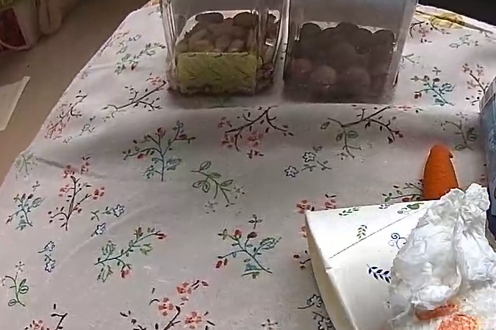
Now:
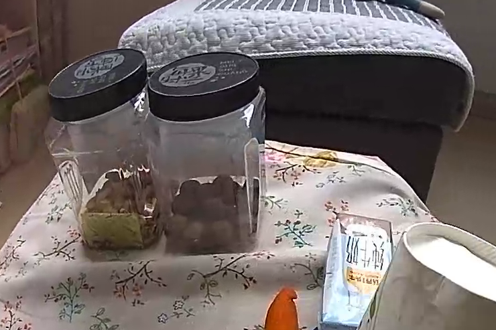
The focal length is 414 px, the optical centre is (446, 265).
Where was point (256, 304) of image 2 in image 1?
[404, 159]
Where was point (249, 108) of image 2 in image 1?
out of view
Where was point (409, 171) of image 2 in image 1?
out of view
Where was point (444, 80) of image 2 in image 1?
out of view
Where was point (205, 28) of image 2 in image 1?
out of view
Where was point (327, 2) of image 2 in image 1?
out of view
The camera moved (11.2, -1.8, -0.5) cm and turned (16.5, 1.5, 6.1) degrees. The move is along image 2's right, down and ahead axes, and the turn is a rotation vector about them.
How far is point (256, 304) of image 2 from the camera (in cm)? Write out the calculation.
In image 1: (404, 159)
Lens distortion: too large to triangulate
Estimated depth: about 31.1 cm
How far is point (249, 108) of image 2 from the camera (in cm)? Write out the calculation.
In image 1: out of view, so can't triangulate
Estimated depth: about 27.0 cm
